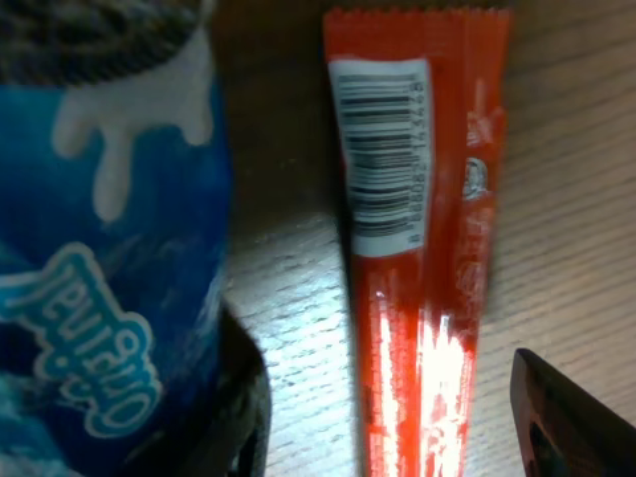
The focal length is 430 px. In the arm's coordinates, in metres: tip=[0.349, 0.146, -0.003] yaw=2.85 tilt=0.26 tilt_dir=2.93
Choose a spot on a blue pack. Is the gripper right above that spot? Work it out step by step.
Blue pack: at (94, 170)
Spot straight below the gripper: (375, 390)
Offset right in the picture ≈ -0.035 m
Offset up in the picture ≈ 0.060 m
Picture right, in the arm's axes = (cos(yaw), sin(yaw)) = (cos(2.85), sin(2.85)) = (-0.958, 0.287)
Picture up, in the arm's axes = (-sin(yaw), cos(yaw)) = (-0.287, -0.958)
Move = offset right × picture right + offset up × picture up = -0.035 × (-0.958, 0.287) + 0.060 × (-0.287, -0.958) = (0.016, -0.068) m
Target = tip + move = (0.349, 0.146) + (0.016, -0.068) = (0.365, 0.078) m
Distance to move = √(0.016² + (-0.068)²) = 0.070 m
Lined up (within 0.02 m)? 0.070 ≥ 0.02, so no
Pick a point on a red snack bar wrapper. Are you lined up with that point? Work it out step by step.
Red snack bar wrapper: at (415, 60)
Spot straight below the gripper: (375, 390)
Offset right in the picture ≈ 0.006 m
Offset up in the picture ≈ 0.068 m
Picture right, in the arm's axes = (cos(yaw), sin(yaw)) = (cos(2.85), sin(2.85)) = (-0.958, 0.287)
Picture up, in the arm's axes = (-sin(yaw), cos(yaw)) = (-0.287, -0.958)
Move = offset right × picture right + offset up × picture up = 0.006 × (-0.958, 0.287) + 0.068 × (-0.287, -0.958) = (-0.025, -0.063) m
Target = tip + move = (0.349, 0.146) + (-0.025, -0.063) = (0.324, 0.083) m
Distance to move = √((-0.025)² + (-0.063)²) = 0.068 m
Lined up (within 0.02 m)? 0.068 ≥ 0.02, so no
